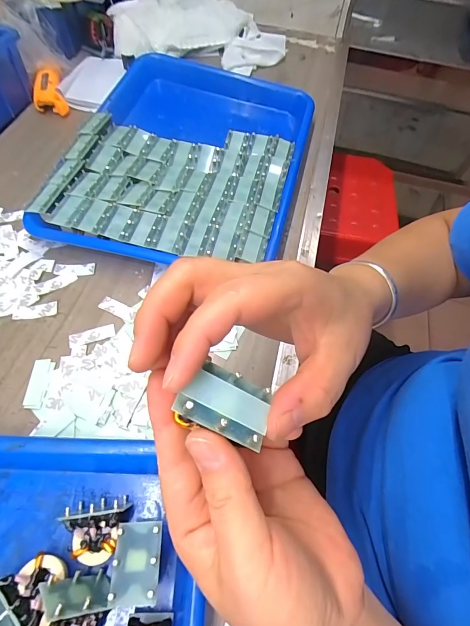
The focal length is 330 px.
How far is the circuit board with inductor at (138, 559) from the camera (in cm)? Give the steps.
Endpoints: (140, 521), (131, 607)
Real size: about 5.2 cm
Apparent size = sqrt((140 - 131)^2 + (607 - 521)^2) = 86 px
Distance = focal length * real size / apparent size = 330 * 5.2 / 86 = 20.0 cm
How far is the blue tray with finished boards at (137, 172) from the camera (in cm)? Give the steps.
Endpoints: (40, 190), (280, 248)
Real size: about 28.5 cm
Apparent size = sqrt((280 - 40)^2 + (248 - 190)^2) = 247 px
Distance = focal length * real size / apparent size = 330 * 28.5 / 247 = 38.1 cm
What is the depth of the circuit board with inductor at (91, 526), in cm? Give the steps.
Endpoints: (58, 519), (128, 519)
Real size: about 4.5 cm
Apparent size = 128 - 58 = 70 px
Distance = focal length * real size / apparent size = 330 * 4.5 / 70 = 21.2 cm
